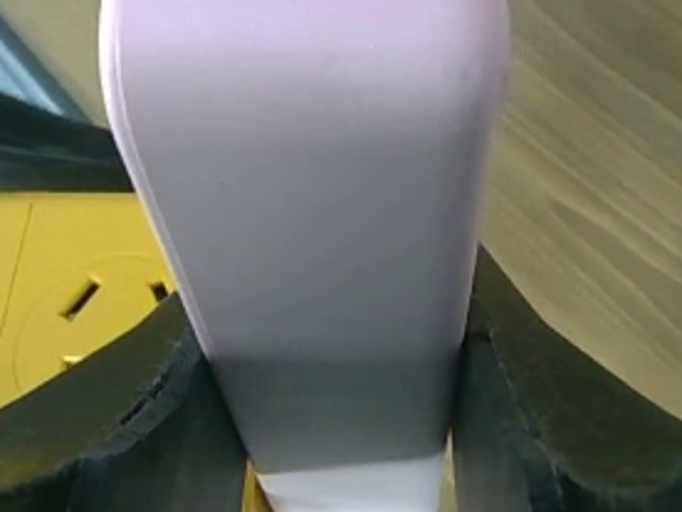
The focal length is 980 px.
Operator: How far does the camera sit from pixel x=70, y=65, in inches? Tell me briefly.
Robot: Around 21.1 inches.
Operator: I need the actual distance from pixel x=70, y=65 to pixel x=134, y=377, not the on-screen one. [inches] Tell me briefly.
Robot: roughly 18.5 inches
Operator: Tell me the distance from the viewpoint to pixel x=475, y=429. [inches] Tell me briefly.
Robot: About 4.1 inches from the camera.
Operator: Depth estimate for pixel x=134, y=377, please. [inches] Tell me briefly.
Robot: It's 3.9 inches away.
